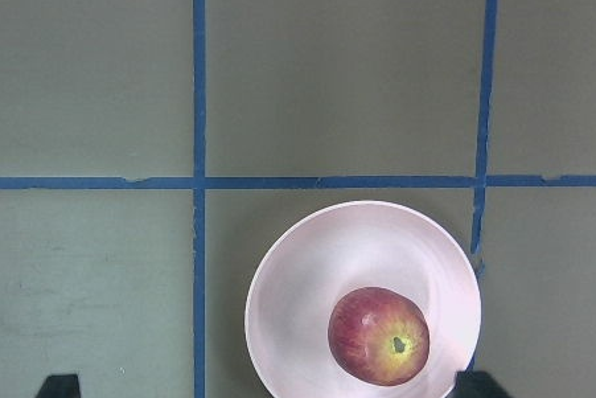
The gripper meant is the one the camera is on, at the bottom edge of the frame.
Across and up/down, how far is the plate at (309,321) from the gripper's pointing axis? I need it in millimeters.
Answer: 57 millimeters right / 108 millimeters down
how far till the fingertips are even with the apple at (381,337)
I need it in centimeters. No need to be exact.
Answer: 29 centimeters
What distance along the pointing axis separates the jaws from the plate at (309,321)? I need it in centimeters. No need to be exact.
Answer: 36 centimeters
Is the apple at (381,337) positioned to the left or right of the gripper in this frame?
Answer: right
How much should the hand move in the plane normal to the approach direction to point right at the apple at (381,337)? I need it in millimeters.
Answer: 102 millimeters right / 98 millimeters down
